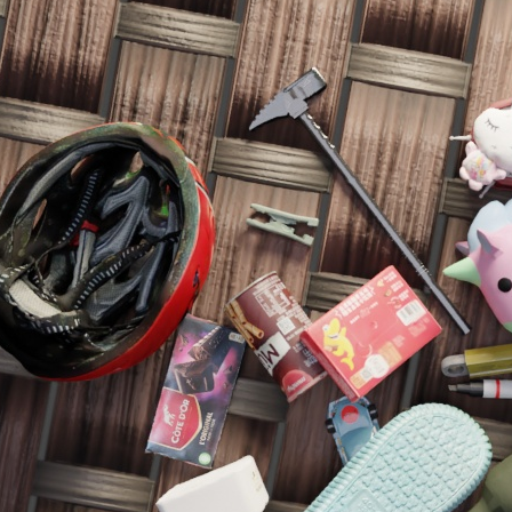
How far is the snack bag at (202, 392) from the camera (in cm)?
112.0
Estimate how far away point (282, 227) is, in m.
1.105
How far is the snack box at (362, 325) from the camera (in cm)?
108.3
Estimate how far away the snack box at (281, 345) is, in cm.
109.1
